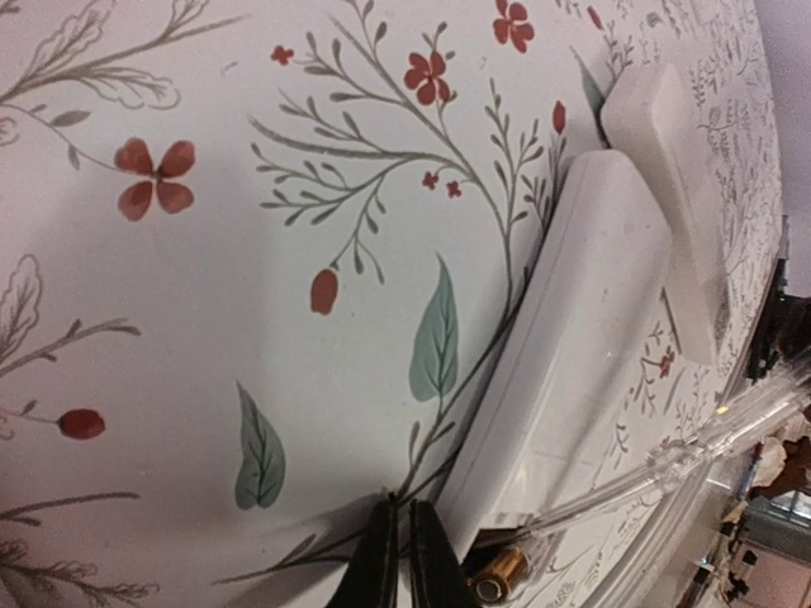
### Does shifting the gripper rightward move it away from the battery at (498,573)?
no

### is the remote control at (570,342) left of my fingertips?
no

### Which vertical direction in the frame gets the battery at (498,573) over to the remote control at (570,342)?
up

